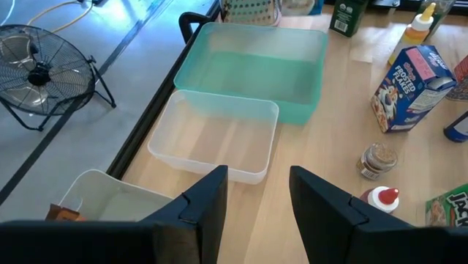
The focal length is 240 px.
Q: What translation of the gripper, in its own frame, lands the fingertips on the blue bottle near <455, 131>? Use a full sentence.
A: In the gripper frame, the offset from the fingertips to the blue bottle near <455, 131> is 0.335m right, 0.067m down and 0.253m forward.
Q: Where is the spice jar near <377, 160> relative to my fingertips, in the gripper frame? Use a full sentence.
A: The TCP reaches the spice jar near <377, 160> after a tool-frame translation of 0.186m right, 0.091m down and 0.199m forward.
